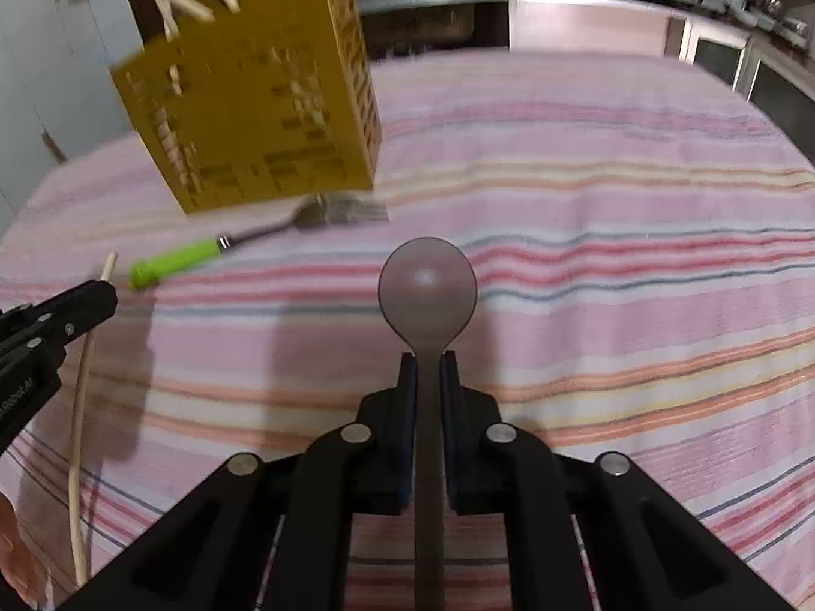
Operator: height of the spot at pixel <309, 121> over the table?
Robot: 5.0 cm
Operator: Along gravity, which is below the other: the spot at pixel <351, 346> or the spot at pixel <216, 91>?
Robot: The spot at pixel <351, 346>
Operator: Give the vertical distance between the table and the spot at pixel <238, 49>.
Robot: 9.9 cm
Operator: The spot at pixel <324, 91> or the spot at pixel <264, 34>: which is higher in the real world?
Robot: The spot at pixel <264, 34>
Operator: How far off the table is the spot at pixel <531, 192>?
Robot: 0.0 cm
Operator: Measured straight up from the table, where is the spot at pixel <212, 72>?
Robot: 9.2 cm
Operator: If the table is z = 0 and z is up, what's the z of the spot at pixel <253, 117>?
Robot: 6.0 cm
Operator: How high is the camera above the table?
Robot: 13.3 cm
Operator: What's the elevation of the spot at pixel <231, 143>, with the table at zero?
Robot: 4.8 cm
